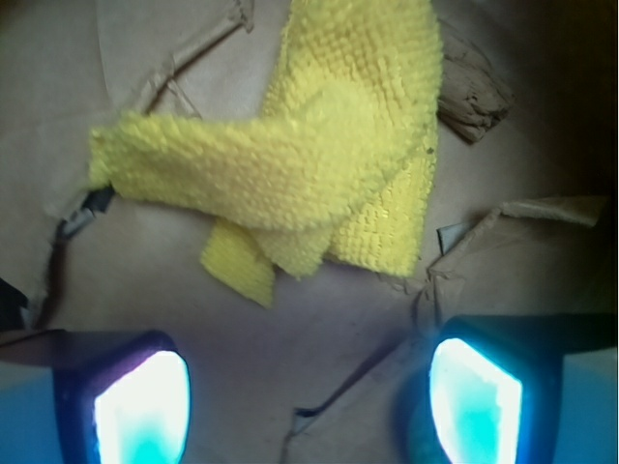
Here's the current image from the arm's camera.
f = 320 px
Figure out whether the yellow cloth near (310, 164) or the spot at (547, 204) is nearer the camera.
the yellow cloth near (310, 164)
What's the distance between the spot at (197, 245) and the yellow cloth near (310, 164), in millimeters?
58 mm
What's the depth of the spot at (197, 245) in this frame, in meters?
0.10 m
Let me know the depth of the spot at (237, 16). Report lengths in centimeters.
10 cm
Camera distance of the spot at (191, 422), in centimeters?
10 cm
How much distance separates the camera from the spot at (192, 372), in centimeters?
10 cm
